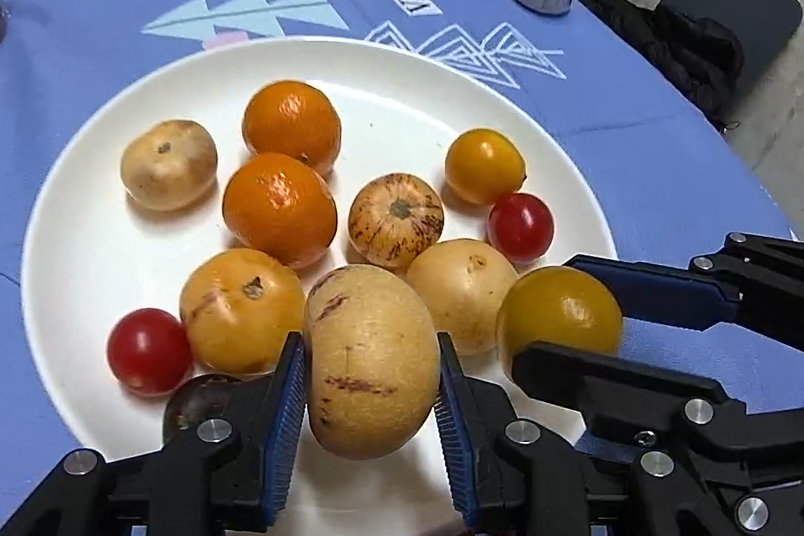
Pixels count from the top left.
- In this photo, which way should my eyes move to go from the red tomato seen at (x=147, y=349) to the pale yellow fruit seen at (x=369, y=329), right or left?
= right
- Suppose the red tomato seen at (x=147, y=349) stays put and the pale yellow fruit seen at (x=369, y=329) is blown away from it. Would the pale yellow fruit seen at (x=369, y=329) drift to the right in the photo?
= yes
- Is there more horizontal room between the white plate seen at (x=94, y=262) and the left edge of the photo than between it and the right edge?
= no
